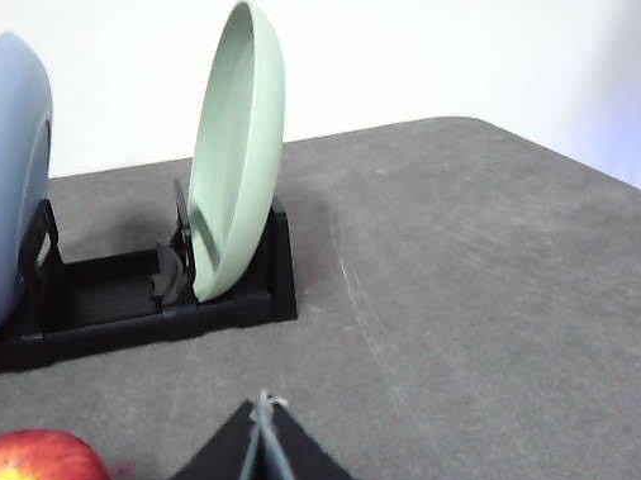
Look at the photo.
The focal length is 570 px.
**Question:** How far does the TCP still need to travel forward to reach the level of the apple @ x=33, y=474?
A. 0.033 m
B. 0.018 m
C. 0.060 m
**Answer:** C

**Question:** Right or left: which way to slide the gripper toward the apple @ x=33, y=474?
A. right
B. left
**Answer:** B

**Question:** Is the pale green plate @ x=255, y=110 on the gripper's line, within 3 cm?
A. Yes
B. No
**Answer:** B

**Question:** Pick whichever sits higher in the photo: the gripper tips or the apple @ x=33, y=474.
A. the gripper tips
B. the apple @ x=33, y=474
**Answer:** A

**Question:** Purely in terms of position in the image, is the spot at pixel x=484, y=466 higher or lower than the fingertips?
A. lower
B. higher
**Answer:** A

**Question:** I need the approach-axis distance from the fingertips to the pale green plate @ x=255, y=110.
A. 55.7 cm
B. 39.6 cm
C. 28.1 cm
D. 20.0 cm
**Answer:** D

